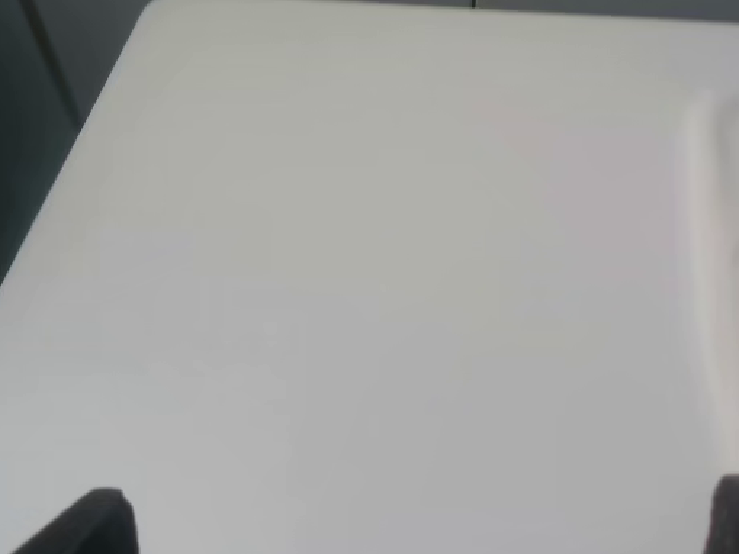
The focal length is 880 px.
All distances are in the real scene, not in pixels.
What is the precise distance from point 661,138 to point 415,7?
20.7 cm

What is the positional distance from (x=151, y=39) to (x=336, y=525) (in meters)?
0.392

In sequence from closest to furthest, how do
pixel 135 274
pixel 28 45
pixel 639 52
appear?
pixel 135 274
pixel 639 52
pixel 28 45

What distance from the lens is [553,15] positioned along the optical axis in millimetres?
642

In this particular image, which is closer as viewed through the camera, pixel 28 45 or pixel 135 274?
pixel 135 274

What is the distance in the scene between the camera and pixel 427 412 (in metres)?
0.436

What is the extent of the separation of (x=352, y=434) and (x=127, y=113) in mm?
284

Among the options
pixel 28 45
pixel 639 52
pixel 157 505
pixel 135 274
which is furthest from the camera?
pixel 28 45

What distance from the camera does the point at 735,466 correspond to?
0.414 metres

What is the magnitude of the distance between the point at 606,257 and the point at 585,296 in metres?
0.032

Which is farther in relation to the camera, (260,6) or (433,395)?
(260,6)

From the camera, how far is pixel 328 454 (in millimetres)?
423

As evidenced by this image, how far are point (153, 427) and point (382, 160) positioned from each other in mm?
220

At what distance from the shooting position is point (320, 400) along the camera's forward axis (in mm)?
442

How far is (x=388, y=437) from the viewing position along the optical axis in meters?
0.428

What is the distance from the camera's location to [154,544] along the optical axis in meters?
0.396

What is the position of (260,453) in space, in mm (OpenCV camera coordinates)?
(-52, 85, 424)

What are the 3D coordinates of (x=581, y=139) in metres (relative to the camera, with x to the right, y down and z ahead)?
(0.133, -0.086, 0.559)

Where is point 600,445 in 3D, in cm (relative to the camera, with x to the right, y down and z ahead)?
(11.1, 8.1, 42.2)

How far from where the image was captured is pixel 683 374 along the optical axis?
0.446 meters

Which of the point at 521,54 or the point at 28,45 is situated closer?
the point at 521,54

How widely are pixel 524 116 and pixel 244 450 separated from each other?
0.288 m

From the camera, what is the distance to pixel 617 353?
45.6 centimetres
